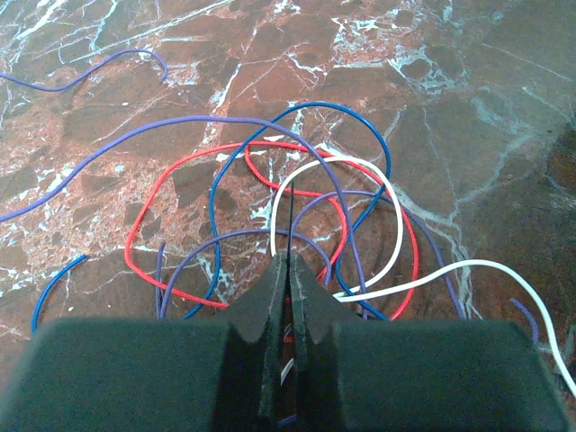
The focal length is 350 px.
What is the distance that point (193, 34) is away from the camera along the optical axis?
0.25 m

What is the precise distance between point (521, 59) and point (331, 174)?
0.15 metres

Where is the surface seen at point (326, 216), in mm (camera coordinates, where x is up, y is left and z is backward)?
(0, -18, -169)

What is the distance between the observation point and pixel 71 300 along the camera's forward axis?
157 mm

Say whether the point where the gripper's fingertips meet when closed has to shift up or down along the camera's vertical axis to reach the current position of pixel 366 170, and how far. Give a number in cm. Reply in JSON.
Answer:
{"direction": "up", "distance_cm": 4.1}

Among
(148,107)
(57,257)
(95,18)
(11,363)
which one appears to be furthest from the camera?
(95,18)

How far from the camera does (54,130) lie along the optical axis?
0.703 ft

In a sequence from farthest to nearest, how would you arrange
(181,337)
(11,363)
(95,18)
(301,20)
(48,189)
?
(95,18) > (301,20) > (48,189) > (11,363) > (181,337)

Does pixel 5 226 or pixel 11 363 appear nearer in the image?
pixel 11 363

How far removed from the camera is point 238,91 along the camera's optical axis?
0.22 m

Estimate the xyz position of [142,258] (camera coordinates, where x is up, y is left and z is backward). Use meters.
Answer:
(-0.019, 0.069, -0.165)

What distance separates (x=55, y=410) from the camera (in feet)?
0.10

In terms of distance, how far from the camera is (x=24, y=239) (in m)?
0.18

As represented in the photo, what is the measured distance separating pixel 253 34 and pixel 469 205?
0.18 metres

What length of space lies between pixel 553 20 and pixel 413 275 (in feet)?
0.69

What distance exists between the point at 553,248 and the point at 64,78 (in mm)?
304

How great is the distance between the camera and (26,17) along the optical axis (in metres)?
0.28

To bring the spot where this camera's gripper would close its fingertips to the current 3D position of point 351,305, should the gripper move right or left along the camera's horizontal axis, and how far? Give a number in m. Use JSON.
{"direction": "right", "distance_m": 0.032}

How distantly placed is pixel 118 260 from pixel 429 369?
0.538ft

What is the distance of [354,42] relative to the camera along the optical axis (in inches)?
9.20

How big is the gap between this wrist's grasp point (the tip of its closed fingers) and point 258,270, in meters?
0.01

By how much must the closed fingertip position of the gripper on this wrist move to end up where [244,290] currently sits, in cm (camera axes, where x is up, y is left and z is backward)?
(-1.4, 1.3, -0.4)

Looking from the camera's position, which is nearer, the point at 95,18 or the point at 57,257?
the point at 57,257

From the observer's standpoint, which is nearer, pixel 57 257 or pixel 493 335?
pixel 493 335

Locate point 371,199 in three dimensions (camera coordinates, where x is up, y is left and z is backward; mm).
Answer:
(9, -40, -171)

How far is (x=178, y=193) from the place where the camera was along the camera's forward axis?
0.18 metres

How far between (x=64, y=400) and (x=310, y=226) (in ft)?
0.46
